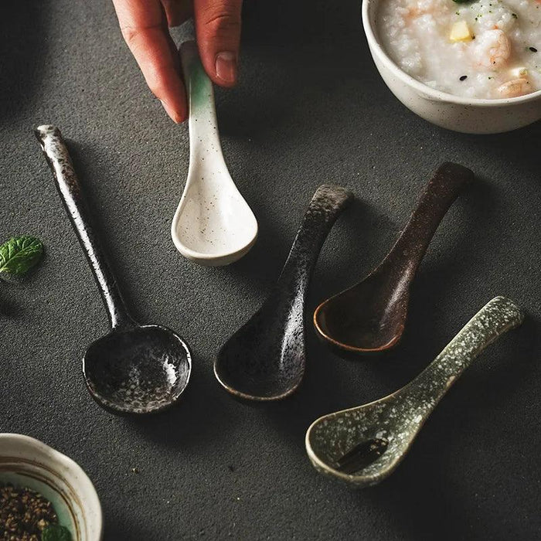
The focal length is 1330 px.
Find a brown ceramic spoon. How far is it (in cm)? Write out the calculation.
Pixel: (391, 278)
Edges: (338, 352), (462, 167)
Size in the image = sqrt((462 - 338)^2 + (352 - 167)^2) = 223 px
True size ≈ 12.2 cm
Distance = focal length * true size / size in the image = 1330 * 12.2 / 223 = 72.8 cm
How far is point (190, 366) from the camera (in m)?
0.71
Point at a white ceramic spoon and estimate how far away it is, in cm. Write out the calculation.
Pixel: (208, 183)
Edges: (191, 41), (217, 265)
Size in the image = sqrt((217 - 191)^2 + (265 - 41)^2) = 226 px
True size ≈ 12.9 cm
Distance = focal length * true size / size in the image = 1330 * 12.9 / 226 = 75.9 cm
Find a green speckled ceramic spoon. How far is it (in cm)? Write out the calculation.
Pixel: (403, 410)
Edges: (323, 473), (516, 306)
Size in the image = sqrt((516 - 323)^2 + (473 - 306)^2) = 255 px
True size ≈ 13.1 cm
Distance = focal length * true size / size in the image = 1330 * 13.1 / 255 = 68.3 cm
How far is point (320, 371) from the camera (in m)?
0.72
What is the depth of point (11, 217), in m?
0.78
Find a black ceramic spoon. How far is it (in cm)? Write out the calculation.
Pixel: (127, 344)
Edges: (44, 126), (155, 411)
Size in the image = sqrt((155 - 44)^2 + (411 - 126)^2) = 306 px
True size ≈ 16.6 cm
Distance = focal length * true size / size in the image = 1330 * 16.6 / 306 = 72.2 cm
